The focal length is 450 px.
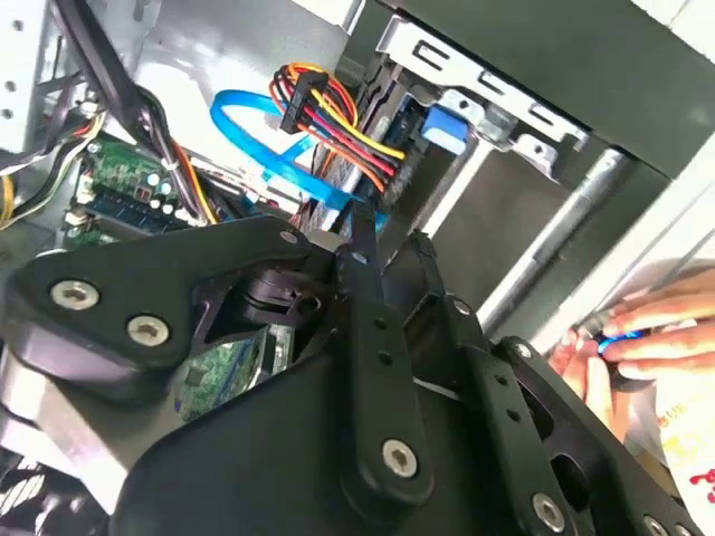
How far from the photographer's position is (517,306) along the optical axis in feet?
0.621

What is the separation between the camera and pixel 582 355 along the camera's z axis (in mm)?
399

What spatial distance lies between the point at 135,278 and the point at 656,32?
6.50 inches

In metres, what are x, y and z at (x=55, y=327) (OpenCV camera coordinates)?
(-0.041, 0.008, 0.060)

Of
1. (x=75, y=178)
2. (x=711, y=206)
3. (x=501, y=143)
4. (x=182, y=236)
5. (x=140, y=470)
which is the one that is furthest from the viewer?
(x=711, y=206)

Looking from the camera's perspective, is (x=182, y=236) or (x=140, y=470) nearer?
(x=140, y=470)

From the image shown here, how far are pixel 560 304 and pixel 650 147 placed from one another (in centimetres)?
6.9

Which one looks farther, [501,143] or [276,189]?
[276,189]

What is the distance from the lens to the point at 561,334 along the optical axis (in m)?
0.428

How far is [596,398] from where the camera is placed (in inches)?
15.31

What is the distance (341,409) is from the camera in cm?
7.2

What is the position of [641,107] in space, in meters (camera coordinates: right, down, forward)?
(0.098, -0.054, 0.150)

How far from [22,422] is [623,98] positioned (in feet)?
0.602

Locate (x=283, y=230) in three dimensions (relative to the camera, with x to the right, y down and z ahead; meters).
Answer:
(-0.018, -0.009, 0.113)

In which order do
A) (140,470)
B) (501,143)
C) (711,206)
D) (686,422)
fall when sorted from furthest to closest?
(686,422) → (711,206) → (501,143) → (140,470)

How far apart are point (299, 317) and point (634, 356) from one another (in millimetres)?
371

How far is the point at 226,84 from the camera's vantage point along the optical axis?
0.300 meters

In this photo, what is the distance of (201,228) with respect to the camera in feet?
0.316

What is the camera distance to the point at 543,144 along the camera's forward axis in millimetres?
169

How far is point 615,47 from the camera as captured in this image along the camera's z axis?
0.460 ft

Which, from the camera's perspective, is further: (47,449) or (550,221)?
(550,221)

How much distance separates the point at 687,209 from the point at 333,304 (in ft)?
1.282

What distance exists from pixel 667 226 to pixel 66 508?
523 mm
